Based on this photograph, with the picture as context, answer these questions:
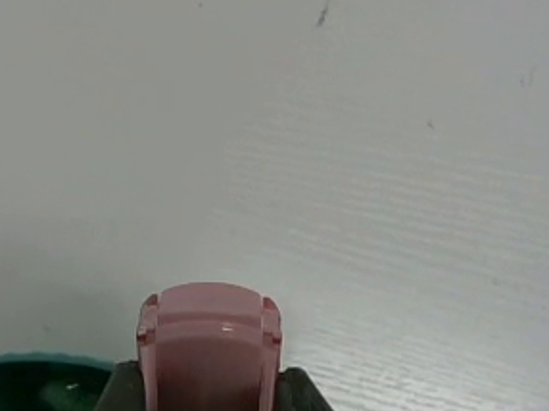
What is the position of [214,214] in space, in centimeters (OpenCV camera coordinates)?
(-2.2, 0.3, 27.2)

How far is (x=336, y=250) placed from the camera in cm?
27.1

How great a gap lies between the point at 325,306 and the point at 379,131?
0.067m

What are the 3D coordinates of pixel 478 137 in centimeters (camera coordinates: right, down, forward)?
(7.4, -2.4, 28.3)

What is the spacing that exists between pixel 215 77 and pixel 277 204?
53 mm

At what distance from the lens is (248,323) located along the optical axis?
0.437 feet

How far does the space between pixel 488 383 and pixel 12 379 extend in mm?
166

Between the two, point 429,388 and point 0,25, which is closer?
point 429,388

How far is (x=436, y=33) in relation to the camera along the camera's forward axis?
0.292 metres

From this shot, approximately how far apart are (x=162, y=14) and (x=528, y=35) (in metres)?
0.137

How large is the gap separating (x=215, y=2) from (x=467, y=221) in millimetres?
123

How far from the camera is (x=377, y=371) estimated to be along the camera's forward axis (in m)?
0.262

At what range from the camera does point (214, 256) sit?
26.8cm

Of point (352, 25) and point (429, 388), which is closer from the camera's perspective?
point (429, 388)

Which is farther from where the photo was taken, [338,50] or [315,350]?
[338,50]

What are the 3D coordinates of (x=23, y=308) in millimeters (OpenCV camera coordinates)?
(-88, 36, 260)

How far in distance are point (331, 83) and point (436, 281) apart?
82mm

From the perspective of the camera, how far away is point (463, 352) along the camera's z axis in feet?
0.870

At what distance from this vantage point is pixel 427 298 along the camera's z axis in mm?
269

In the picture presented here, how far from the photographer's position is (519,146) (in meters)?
0.283

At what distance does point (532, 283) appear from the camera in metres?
0.272
